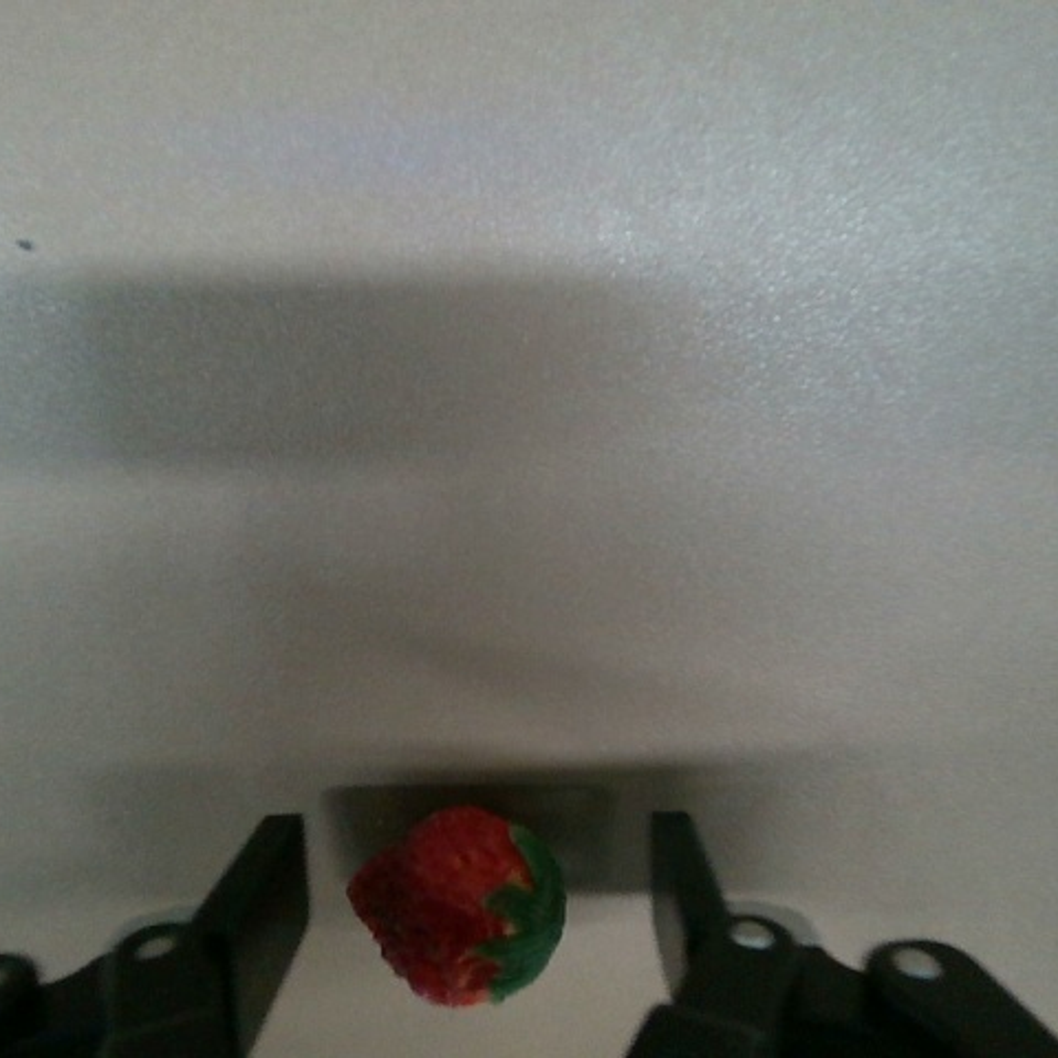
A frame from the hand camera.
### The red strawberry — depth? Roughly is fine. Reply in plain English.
The depth at the red strawberry is 14 cm.

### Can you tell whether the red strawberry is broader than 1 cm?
Yes

